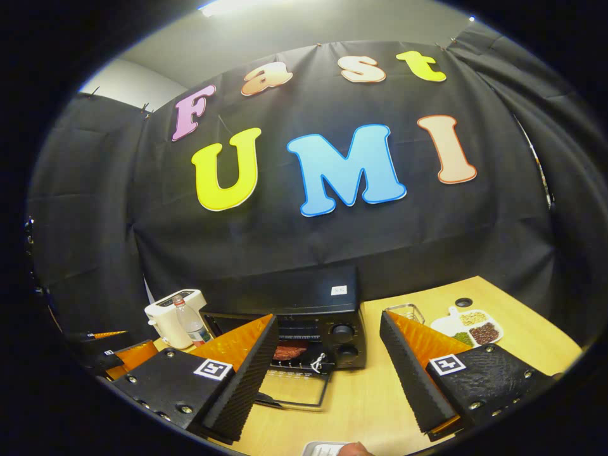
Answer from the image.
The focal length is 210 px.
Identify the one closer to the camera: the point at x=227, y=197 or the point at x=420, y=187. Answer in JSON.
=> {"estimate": "point at x=420, y=187"}
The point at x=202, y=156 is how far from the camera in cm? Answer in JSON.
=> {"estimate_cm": 71.2}
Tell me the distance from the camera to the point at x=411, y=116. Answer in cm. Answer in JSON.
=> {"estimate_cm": 52.3}
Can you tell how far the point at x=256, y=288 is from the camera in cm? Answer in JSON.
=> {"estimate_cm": 46.1}
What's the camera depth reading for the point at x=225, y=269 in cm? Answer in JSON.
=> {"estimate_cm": 74.7}
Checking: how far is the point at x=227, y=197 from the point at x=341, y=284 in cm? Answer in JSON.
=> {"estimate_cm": 53.4}
